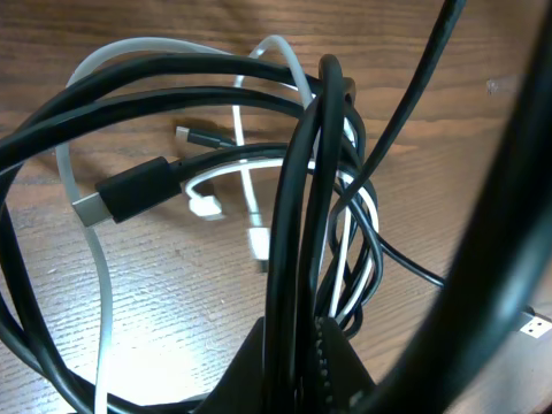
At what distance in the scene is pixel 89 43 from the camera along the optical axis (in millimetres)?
194

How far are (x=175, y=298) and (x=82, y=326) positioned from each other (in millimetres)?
50

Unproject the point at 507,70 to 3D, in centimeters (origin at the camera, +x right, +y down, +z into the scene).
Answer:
(23.0, -13.5, 35.5)

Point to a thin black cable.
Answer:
[324, 184]

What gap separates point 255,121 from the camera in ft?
0.785

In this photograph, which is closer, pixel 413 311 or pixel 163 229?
pixel 163 229

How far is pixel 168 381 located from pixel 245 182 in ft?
0.436

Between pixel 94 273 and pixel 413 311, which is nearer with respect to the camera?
pixel 94 273

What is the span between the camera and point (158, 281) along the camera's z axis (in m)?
0.224

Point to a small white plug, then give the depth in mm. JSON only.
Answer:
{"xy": [259, 244], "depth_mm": 252}

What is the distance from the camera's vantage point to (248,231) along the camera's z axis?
248 mm

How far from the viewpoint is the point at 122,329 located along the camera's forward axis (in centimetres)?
21.8

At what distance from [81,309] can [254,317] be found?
0.106 metres

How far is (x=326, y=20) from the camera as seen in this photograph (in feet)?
0.836

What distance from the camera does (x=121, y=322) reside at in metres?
0.217

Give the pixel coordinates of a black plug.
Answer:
(136, 190)

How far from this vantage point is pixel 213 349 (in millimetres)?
246

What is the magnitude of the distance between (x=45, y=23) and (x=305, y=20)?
14.9cm

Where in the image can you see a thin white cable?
(104,289)

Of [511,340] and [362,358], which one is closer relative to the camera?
[362,358]

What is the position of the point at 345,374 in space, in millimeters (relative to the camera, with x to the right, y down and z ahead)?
(12, 29, 64)
